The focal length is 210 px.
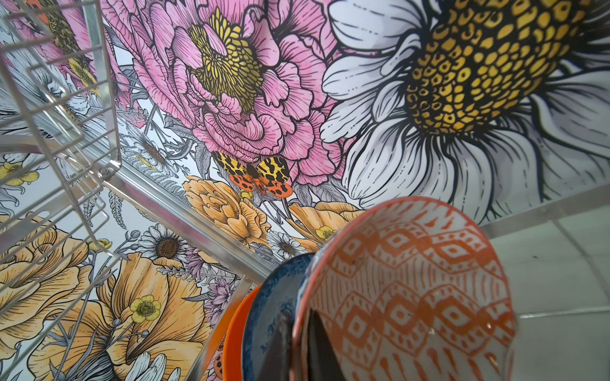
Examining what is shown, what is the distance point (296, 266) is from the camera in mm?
165

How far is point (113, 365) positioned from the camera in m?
0.468

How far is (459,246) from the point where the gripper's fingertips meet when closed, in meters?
0.096

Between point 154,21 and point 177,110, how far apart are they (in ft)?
0.369

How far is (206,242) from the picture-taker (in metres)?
0.242

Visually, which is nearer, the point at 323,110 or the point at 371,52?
the point at 371,52

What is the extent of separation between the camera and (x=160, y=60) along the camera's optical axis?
0.890 feet

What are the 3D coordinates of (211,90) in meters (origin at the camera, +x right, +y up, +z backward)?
(-0.110, 0.131, -0.268)

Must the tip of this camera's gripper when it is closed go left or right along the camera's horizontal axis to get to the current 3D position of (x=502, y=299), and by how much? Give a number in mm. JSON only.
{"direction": "right", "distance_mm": 110}

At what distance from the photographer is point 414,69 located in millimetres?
159

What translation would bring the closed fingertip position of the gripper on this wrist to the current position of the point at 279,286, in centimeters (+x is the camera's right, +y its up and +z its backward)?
(-1.3, -0.7, -6.1)

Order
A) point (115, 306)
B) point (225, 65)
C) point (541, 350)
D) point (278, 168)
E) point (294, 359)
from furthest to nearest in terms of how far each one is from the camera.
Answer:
1. point (115, 306)
2. point (278, 168)
3. point (225, 65)
4. point (541, 350)
5. point (294, 359)

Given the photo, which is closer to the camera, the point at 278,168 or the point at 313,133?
the point at 313,133

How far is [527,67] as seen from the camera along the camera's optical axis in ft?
0.436

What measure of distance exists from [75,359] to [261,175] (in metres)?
0.546

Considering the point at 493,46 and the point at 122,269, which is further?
the point at 122,269

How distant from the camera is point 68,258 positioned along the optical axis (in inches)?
19.12

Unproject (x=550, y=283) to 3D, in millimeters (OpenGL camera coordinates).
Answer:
(174, -52, -147)

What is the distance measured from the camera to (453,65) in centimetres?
14.8

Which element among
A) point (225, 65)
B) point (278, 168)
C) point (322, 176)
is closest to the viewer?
point (225, 65)

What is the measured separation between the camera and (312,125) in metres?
0.236

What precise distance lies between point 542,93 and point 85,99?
67.9cm

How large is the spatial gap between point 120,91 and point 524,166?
0.542 metres

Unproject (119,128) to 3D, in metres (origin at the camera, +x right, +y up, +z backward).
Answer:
(-0.388, 0.151, -0.462)

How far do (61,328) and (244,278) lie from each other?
51.3 centimetres

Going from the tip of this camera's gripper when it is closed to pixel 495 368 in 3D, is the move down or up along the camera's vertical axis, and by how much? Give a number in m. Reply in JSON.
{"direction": "down", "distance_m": 0.027}

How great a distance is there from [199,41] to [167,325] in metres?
0.587
